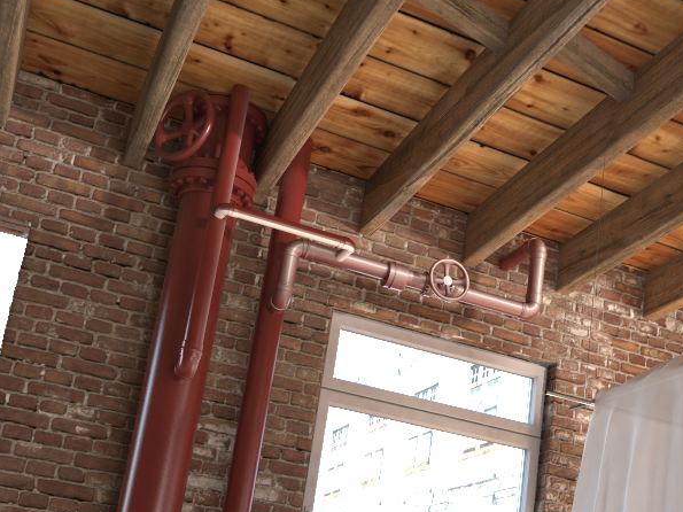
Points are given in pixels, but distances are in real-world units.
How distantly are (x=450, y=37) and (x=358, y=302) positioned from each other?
4.79ft

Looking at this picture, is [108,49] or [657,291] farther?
[657,291]

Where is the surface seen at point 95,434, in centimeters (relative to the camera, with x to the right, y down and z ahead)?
(-105, 77, 441)

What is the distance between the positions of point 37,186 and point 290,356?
53.0 inches

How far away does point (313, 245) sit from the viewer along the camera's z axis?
182 inches

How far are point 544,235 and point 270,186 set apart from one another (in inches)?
62.9

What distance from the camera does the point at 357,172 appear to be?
5.21 m

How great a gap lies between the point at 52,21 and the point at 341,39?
1283 mm

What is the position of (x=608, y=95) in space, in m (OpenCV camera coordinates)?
(1.13, -0.68, 4.32)

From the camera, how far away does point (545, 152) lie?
15.6ft

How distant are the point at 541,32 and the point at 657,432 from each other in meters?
1.48

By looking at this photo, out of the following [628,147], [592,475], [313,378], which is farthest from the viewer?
[313,378]

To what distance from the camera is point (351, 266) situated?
15.3 feet

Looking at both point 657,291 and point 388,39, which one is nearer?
point 388,39

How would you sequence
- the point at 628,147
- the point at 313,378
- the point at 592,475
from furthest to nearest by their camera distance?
the point at 313,378 → the point at 628,147 → the point at 592,475

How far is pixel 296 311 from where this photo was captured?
493 cm

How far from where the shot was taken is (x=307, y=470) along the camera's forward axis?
469cm

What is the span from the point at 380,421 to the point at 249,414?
2.72ft

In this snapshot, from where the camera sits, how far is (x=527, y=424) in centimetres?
526

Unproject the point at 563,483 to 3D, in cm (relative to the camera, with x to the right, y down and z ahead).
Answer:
(116, 119, 514)

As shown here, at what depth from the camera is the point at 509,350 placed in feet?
17.3

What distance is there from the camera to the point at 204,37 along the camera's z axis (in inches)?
173

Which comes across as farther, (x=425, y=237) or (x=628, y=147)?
(x=425, y=237)
